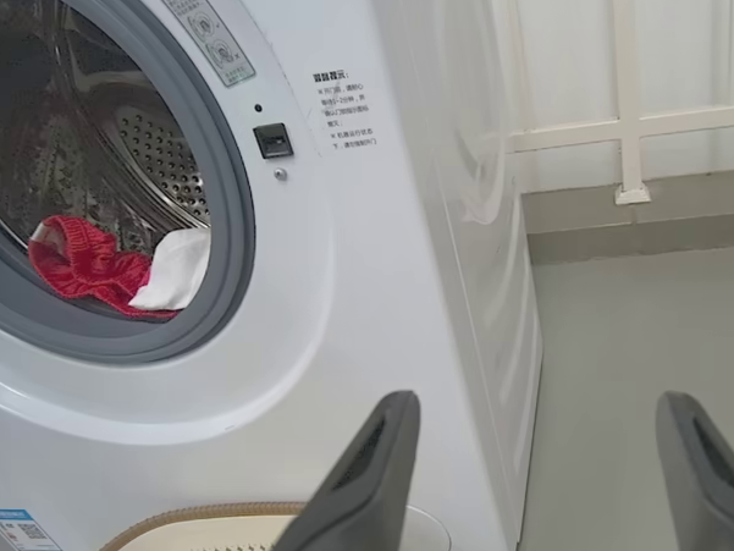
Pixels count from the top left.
**Question:** Report the depth value at the surface at <462, 480>. [millimeters] No need to be exact. Return JSON.
**Answer:** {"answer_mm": 513}

**Question:** Guess how far the surface at <356, 379> is from the lens. [millimeters] No need to be exact. Return JSON.
**Answer:** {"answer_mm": 490}

**Question:** Tell me if the surface at <133, 411> is beyond 320 millimetres from the camera. Return JSON.
**Answer:** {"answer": true}

**Question:** Which of the surface at <412, 150> and the surface at <103, 309> is at the greater distance from the camera? Return JSON.
**Answer:** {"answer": "surface at <103, 309>"}

**Question:** depth from camera for the surface at <605, 409>
[millimeters] No need to be exact. Return JSON.
**Answer:** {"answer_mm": 740}

